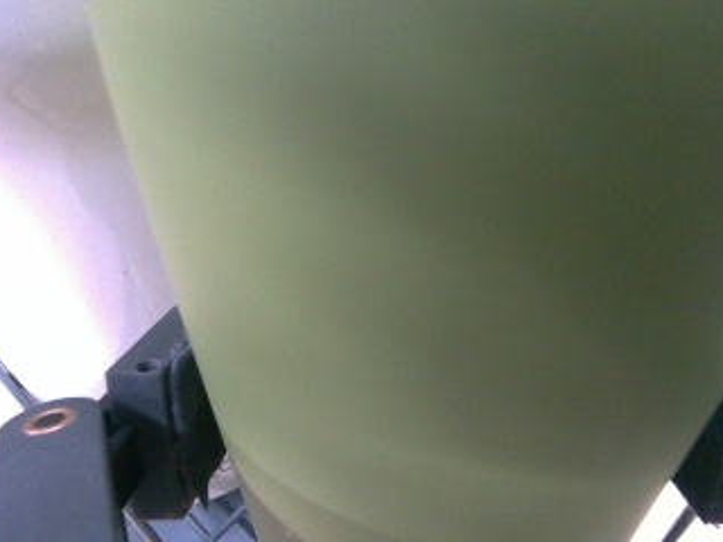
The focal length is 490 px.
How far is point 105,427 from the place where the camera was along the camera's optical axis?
6.4cm

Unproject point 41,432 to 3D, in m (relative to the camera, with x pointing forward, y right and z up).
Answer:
(0.062, -0.040, -0.020)

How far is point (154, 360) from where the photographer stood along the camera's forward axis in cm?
7.0

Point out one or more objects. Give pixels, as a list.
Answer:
- green bottle (468,247)

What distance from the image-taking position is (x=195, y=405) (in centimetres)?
7.5

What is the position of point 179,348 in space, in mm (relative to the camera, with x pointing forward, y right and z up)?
(73, -27, -11)

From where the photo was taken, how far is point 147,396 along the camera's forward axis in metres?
0.07

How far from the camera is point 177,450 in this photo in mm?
72

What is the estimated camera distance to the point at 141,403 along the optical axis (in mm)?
68

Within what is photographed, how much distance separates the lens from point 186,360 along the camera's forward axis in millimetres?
73

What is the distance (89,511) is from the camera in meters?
0.05
